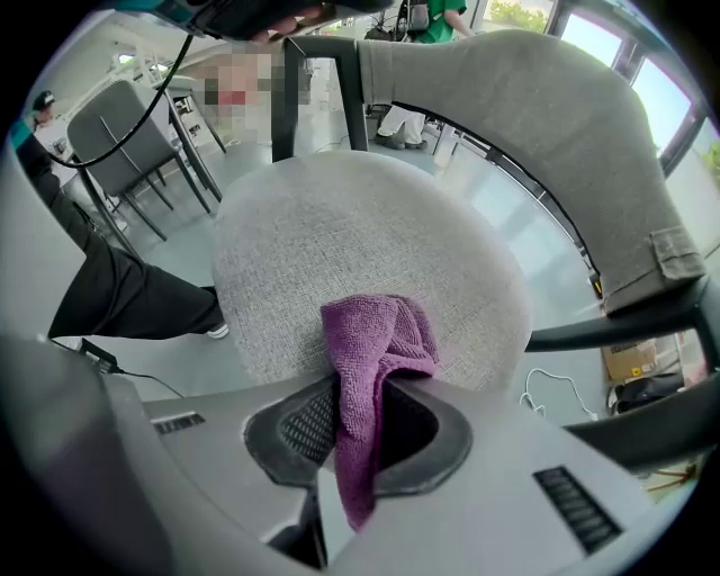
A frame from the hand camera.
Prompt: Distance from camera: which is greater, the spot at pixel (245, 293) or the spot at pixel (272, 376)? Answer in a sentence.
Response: The spot at pixel (245, 293) is more distant.

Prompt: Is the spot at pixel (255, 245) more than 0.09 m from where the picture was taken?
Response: yes

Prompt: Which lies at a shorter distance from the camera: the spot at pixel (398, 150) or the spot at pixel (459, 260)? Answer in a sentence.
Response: I'd say the spot at pixel (459, 260).

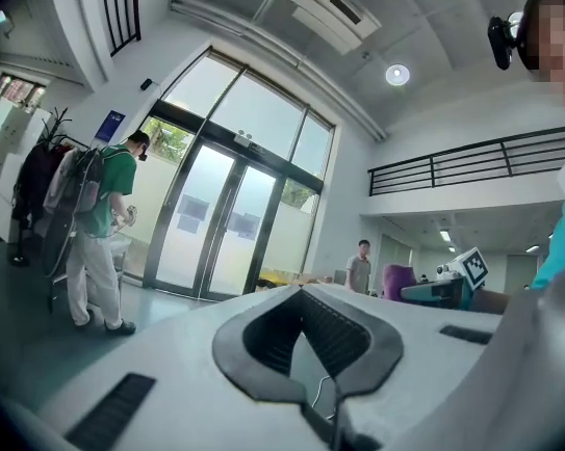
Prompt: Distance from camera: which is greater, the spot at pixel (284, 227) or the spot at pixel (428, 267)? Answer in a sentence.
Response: The spot at pixel (428, 267) is more distant.

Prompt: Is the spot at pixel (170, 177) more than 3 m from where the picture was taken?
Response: no

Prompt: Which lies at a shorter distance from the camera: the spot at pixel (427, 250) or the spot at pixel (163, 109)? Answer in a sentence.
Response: I'd say the spot at pixel (163, 109).

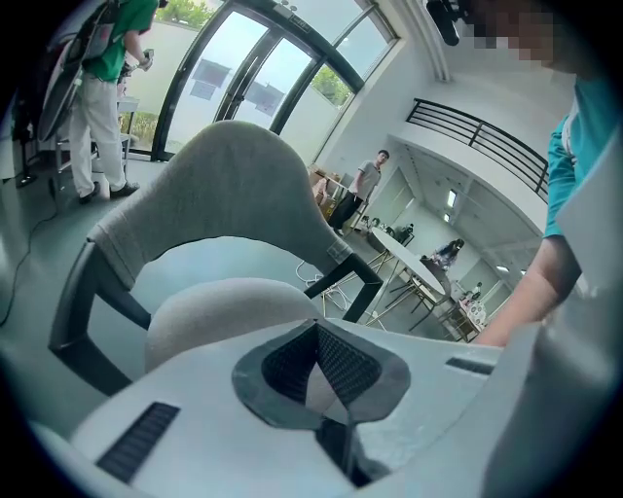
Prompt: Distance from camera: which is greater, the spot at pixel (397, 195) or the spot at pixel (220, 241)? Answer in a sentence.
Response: The spot at pixel (397, 195) is more distant.

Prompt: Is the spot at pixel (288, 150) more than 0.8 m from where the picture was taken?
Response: no

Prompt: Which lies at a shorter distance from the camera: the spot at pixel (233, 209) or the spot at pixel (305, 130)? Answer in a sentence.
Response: I'd say the spot at pixel (233, 209).

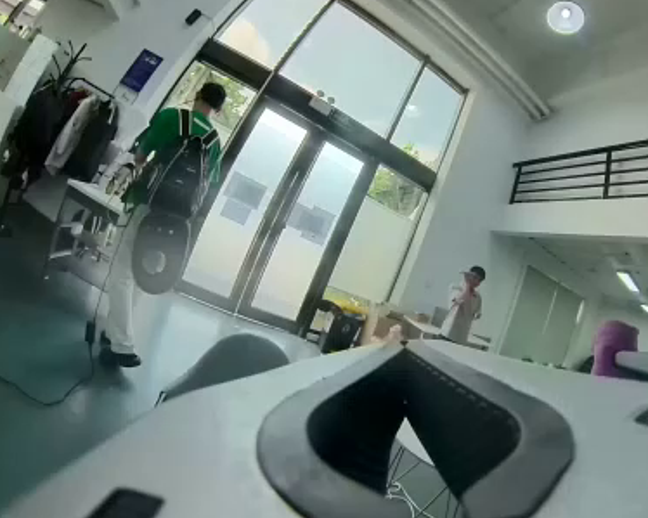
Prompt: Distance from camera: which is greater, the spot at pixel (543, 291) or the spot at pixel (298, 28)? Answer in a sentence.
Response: The spot at pixel (543, 291) is more distant.

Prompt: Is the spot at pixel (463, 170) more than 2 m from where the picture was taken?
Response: yes

